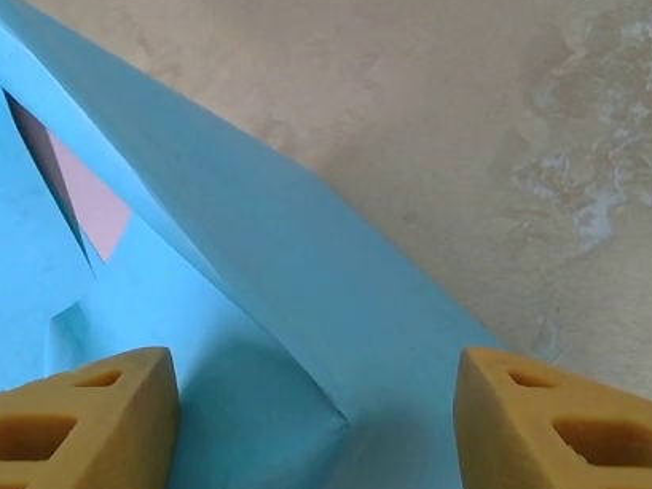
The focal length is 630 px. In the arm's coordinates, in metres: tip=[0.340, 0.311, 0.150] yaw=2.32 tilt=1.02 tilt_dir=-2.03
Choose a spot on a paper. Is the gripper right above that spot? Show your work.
Paper: at (337, 451)
Where the gripper would land: (318, 378)
Gap right in the image: about 0.003 m
Gap up in the image: about -0.010 m
Image right, in the arm's axes = (cos(yaw), sin(yaw)) = (cos(2.32), sin(2.32)) = (-0.681, 0.732)
Image up, in the arm's axes = (-sin(yaw), cos(yaw)) = (-0.732, -0.681)
Move = gap right * image right + gap up * image up = 0.003 * (-0.681, 0.732) + (-0.010) * (-0.732, -0.681) = (0.005, 0.009) m
Goal = tip + move = (0.340, 0.311) + (0.005, 0.009) = (0.345, 0.320) m
Distance to move = sqrt(0.005^2 + 0.009^2) = 0.010 m
Lined up (within 0.02 m)? 0.010 < 0.02, so yes
